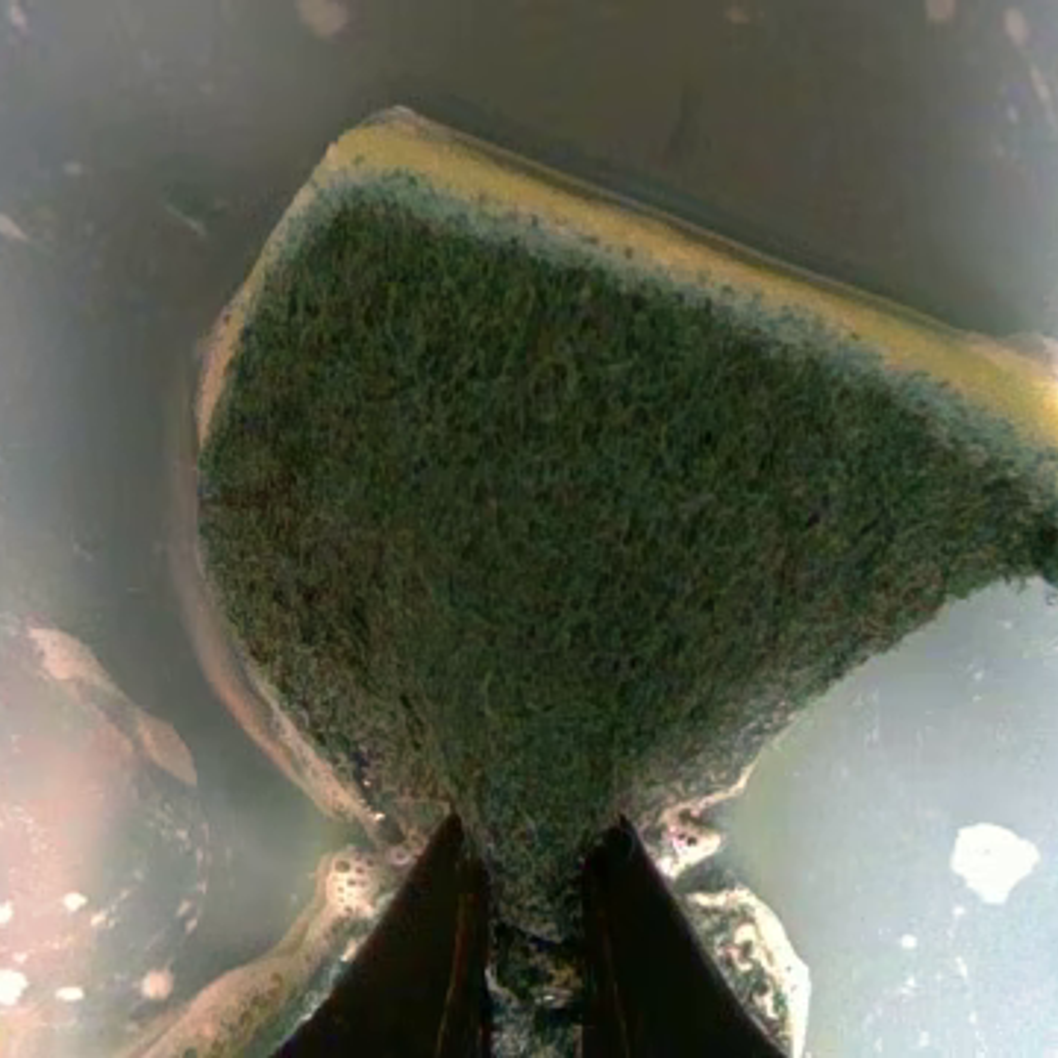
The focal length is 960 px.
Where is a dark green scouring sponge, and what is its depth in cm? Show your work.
Location: (615, 471)
Edges: (494, 882), (737, 251)
Size in the image = √((737 - 494)² + (882 - 251)²) = 676 px
Physical size ≈ 6.1 cm
Depth = focal length · physical size / size in the image = 960 · 6.1 / 676 = 8.7 cm
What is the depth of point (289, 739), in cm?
9.7
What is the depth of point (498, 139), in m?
0.083
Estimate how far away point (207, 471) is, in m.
0.088
